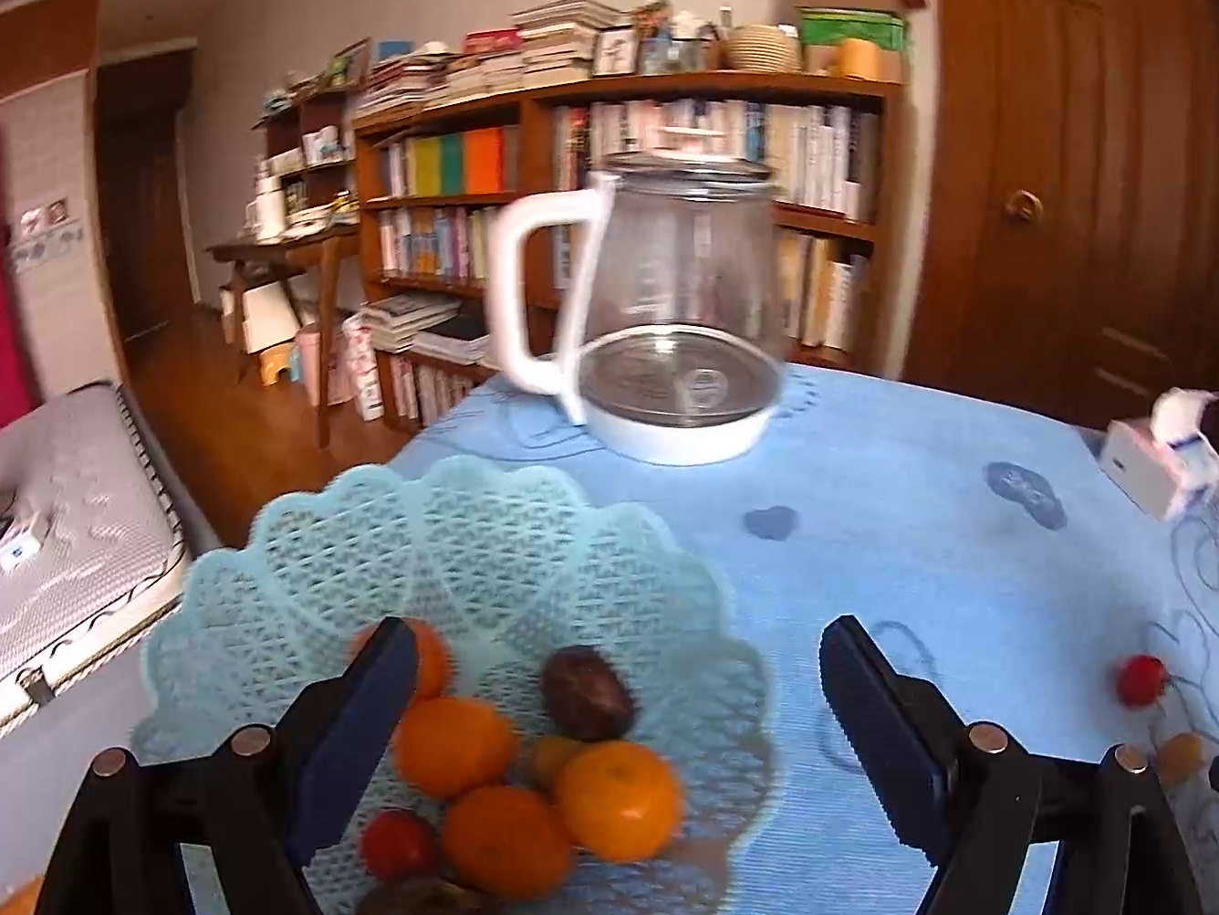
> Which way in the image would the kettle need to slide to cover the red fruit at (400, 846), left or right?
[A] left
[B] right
[A] left
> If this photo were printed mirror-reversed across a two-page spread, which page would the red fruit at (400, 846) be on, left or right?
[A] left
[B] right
[B] right
